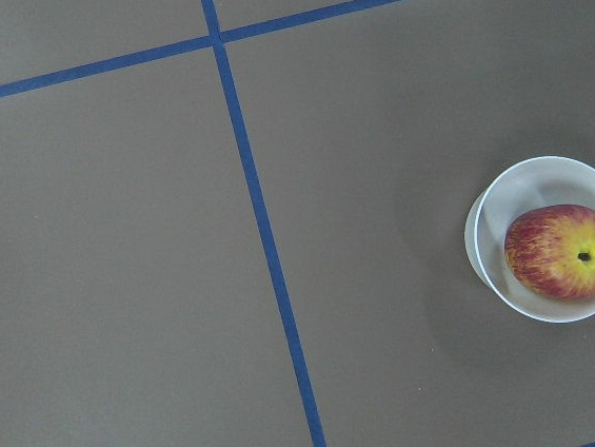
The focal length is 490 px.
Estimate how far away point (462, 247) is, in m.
0.398
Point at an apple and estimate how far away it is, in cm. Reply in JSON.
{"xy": [552, 241], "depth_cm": 33.5}
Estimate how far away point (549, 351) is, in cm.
39.1
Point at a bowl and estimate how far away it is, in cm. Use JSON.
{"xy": [537, 182], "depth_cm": 39.4}
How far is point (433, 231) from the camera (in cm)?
39.9
